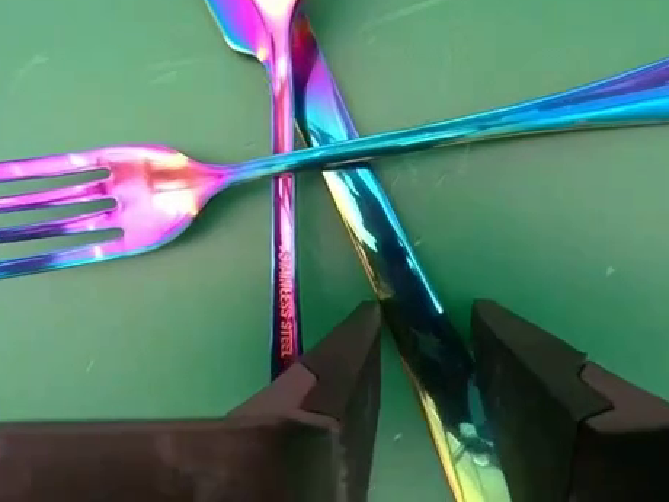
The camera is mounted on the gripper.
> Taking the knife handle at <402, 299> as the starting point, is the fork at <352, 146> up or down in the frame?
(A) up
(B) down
A
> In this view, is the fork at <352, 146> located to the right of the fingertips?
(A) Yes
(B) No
B
